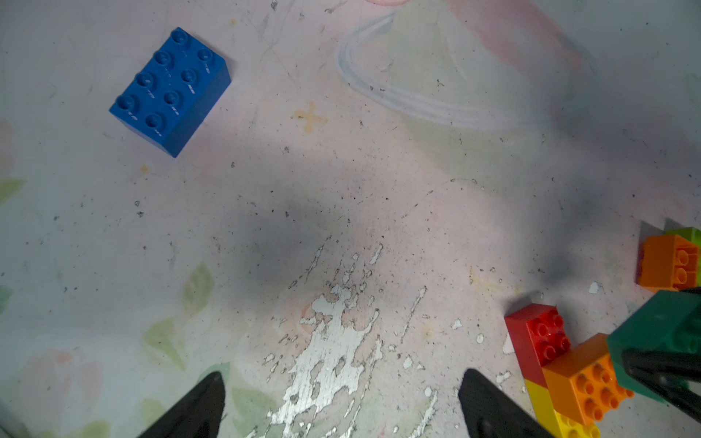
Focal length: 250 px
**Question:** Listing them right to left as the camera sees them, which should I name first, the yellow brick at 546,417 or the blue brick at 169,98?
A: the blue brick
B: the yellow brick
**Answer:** B

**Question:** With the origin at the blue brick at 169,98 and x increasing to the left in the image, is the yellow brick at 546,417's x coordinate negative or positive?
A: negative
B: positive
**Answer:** A

